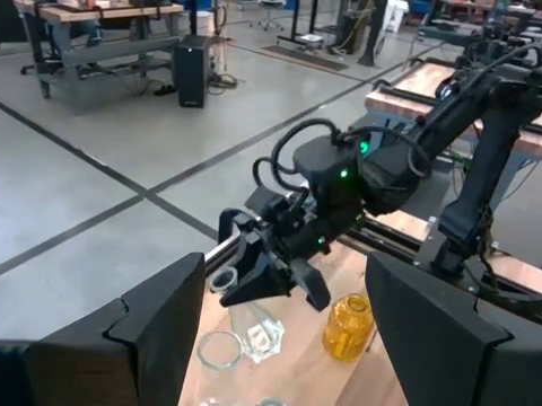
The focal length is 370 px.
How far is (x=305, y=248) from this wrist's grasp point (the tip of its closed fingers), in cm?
32.2

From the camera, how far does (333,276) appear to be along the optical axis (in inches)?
28.73

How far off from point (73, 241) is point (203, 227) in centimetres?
71.2

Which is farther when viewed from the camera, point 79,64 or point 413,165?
point 79,64

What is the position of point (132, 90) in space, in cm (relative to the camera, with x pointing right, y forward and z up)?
(-149.6, 388.9, 121.2)

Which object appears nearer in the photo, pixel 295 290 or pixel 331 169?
pixel 331 169

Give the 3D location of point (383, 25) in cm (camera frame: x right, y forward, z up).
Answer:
(168.2, 554.7, 267.1)

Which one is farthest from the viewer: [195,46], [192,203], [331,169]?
[195,46]

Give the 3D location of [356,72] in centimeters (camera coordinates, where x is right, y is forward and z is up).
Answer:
(121.2, 527.5, 186.2)

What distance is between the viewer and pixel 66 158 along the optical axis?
2.661 metres

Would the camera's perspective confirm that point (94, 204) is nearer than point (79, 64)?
Yes

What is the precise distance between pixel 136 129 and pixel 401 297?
11.111 ft

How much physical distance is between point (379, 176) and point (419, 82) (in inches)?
71.36

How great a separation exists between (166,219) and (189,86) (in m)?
1.918

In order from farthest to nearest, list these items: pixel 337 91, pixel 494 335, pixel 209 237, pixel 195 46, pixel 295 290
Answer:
pixel 337 91 → pixel 195 46 → pixel 209 237 → pixel 295 290 → pixel 494 335

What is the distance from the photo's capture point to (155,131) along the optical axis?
3.172 m

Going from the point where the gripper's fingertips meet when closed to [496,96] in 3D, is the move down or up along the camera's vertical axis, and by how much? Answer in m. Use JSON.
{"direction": "up", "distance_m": 0.156}

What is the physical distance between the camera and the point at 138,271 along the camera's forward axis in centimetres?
181.6

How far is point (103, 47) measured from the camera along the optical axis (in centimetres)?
325.2

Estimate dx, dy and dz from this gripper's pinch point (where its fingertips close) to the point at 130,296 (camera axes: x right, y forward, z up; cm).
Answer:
(-3.5, -3.5, 0.1)

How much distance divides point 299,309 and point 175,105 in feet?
11.341

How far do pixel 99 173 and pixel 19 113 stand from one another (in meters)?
1.387

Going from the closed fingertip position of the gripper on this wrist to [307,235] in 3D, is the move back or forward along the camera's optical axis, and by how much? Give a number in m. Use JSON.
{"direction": "forward", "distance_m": 0.320}

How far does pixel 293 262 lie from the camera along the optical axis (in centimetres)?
40.1

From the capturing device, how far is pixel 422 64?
240.7 cm

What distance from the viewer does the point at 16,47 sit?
15.584 feet

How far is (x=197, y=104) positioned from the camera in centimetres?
371.8
